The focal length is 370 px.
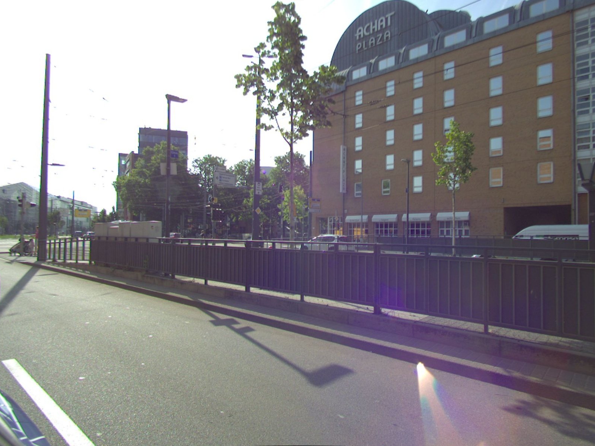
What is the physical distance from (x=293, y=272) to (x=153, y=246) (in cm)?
519

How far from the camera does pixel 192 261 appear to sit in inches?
329

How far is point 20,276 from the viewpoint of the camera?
12708 mm

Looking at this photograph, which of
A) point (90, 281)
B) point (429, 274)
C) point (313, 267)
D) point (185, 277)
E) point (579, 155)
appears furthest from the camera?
point (579, 155)

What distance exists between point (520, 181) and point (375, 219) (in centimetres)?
1510

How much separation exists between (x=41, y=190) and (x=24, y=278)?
7.42 m

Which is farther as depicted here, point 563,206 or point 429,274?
point 563,206

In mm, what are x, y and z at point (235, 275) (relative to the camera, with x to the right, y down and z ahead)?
(-1215, 994, 7280)

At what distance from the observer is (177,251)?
8872 mm

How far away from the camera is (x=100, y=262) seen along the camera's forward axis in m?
12.1

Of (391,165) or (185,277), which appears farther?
(391,165)

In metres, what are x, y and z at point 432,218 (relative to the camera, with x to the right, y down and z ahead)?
(13.63, -0.41, 37.31)

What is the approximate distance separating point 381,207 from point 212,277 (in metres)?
36.5

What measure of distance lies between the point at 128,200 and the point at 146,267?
75536 millimetres

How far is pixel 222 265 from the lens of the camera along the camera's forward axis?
24.8ft

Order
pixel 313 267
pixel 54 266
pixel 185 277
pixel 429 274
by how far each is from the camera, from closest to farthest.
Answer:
pixel 429 274 < pixel 313 267 < pixel 185 277 < pixel 54 266

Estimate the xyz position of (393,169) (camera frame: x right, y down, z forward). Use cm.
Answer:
(1077, -585, 4152)

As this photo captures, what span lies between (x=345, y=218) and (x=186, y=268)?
126 ft

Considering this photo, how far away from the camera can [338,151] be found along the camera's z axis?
155 ft

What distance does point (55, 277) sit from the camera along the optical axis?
12.1 meters

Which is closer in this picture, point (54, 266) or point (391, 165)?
point (54, 266)

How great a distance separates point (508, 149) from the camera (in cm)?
3319

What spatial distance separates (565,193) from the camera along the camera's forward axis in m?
30.1
